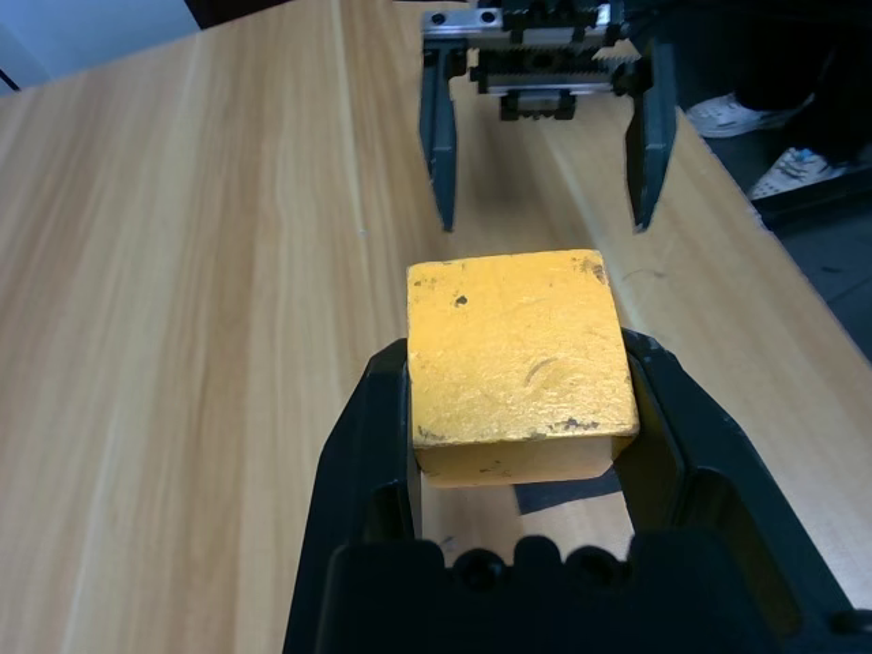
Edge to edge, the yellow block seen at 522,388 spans 3.9 cm.
